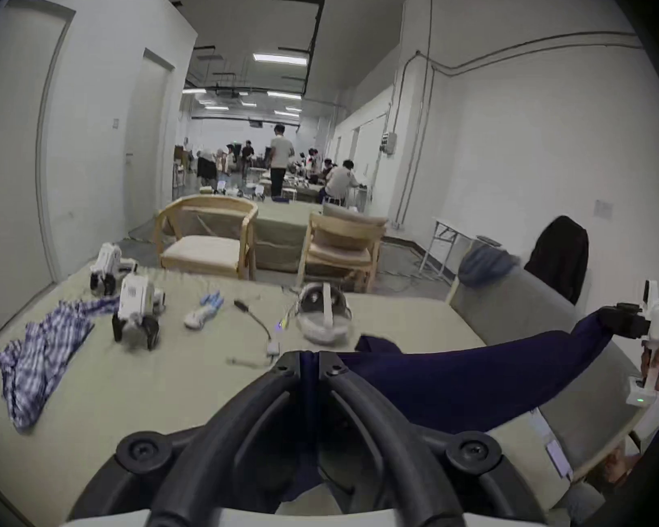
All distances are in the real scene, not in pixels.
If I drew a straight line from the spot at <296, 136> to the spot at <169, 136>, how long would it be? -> ~4.72m
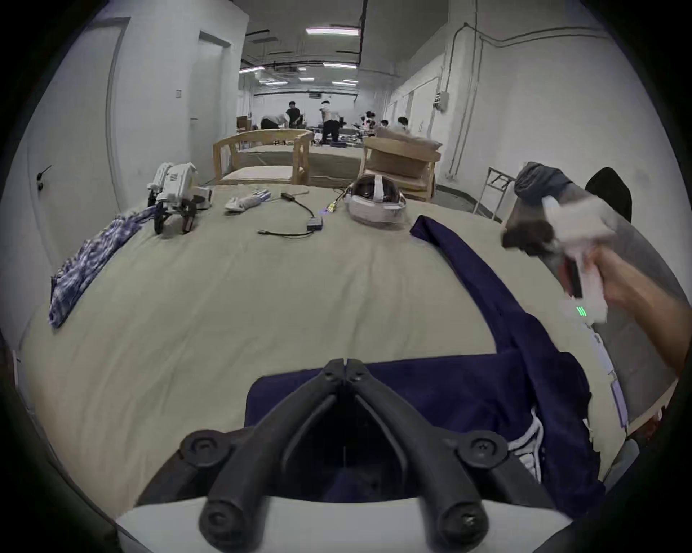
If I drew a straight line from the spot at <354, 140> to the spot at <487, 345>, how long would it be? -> ~5.22m
